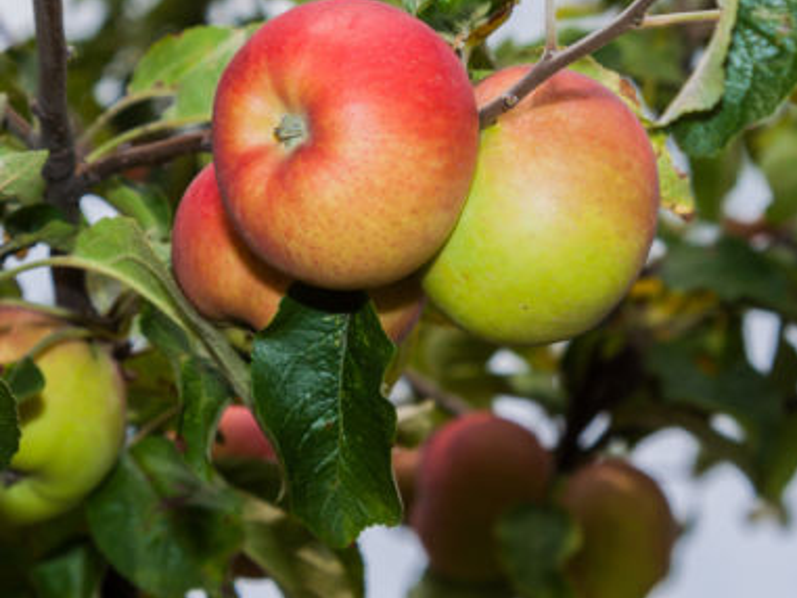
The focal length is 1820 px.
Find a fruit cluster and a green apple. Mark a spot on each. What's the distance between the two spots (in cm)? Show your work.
Fruit cluster: pixel (411, 182), depth ≈ 43.8 cm
Green apple: pixel (549, 214), depth ≈ 46.1 cm
Offset in the image plane ≈ 3.4 cm
Depth offset = 46.1 − 43.8 = 2.3 cm
Distance = √(offset in the image plane² + depth offset²) = √(3.4² + 2.3²) = 4.1 cm
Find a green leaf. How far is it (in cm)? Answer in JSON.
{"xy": [329, 412], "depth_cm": 47.6}
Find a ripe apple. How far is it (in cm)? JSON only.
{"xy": [344, 143], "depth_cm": 43.7}
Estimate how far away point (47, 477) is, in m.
0.550
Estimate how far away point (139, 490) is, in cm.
58.2
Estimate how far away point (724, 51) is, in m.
0.421
